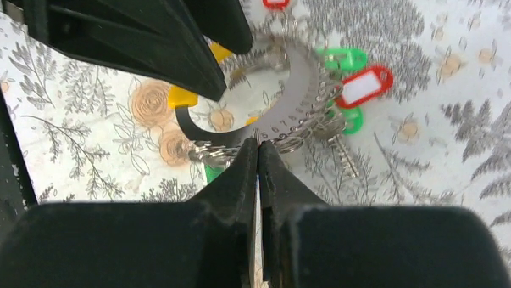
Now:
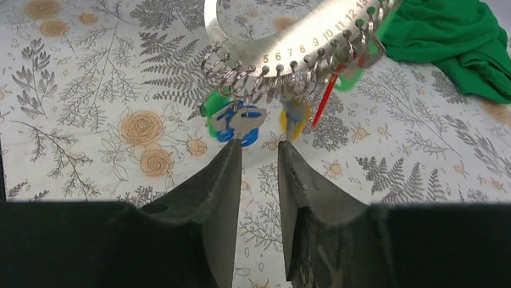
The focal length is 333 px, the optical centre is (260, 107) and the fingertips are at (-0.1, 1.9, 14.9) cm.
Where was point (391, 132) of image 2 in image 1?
[501, 56]
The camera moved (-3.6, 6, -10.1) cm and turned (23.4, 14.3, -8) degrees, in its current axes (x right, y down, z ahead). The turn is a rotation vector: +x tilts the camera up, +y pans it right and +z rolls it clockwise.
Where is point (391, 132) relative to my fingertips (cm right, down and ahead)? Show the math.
Match in image 1: (501, 56)
Lens distortion: small
Corrected for the turn = (501, 56) rotated by (-23.4, -14.3, 8) degrees = (393, 218)
Parallax in y = 218 − 132 = 86 px
Pixels from centre = 218 − 107 = 111 px
Depth = (focal length × move down − pixels from centre × move ahead) / parallax = (333 × 6 − 111 × (-10.1)) / 86 = (1998 − (-1121.1)) / 86 = 3119.1 / 86 = 36.3 cm
Right of the camera = (x − centre x) × depth / focal length = (391 − 260) × 36.3 / 333 = 14.3 cm
Down from the camera = (y − centre y) × depth / focal length = (132 − 107) × 36.3 / 333 = 2.7 cm
From the fingertips = (right, down, depth) − fingertips = (14.3, 2.7, 36.3) − (-0.1, 1.9, 14.9) = (14.4, 0.8, 21.4) cm
If I closed now, would that point be between the fingertips? no
